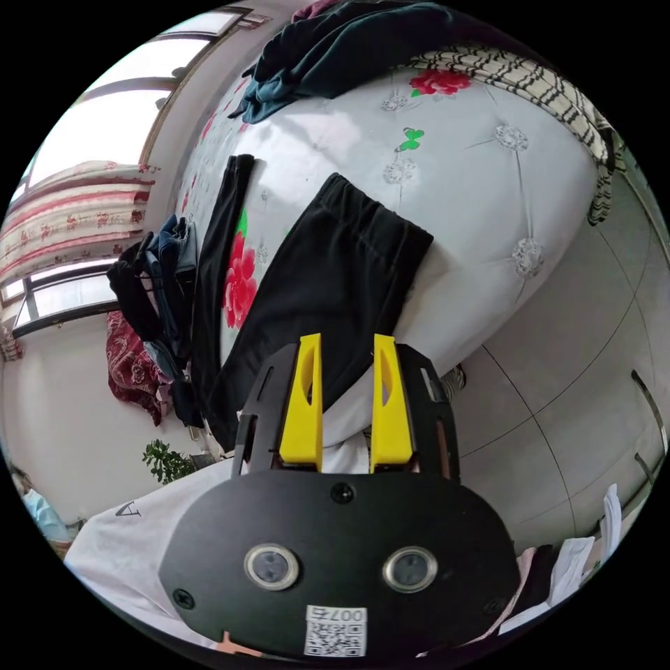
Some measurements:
Work out how far pixel 333,367 is from the camera's viewpoint. Give it in centimeters.
approx. 21.0 centimeters

What's the camera-distance offset of pixel 262,257 beyond pixel 499,294? Give it in centimeters.
approx. 15.9 centimeters

What's the range from the camera to pixel 165,333? Give it in centimeters.
approx. 56.2 centimeters

Estimate how far from the lens pixel 192,211 is. Give it in centimeters.
approx. 56.3 centimeters

Tell me the distance from the viewpoint to pixel 375,209. Give it in centimeters.
approx. 13.5 centimeters

